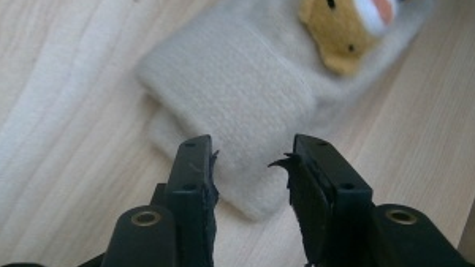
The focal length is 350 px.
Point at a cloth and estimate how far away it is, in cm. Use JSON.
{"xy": [243, 84], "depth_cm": 16.4}
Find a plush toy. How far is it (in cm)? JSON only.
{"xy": [347, 8], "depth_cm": 16.1}
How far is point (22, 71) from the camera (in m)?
0.164
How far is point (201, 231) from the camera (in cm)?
8.2
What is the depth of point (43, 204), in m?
0.154
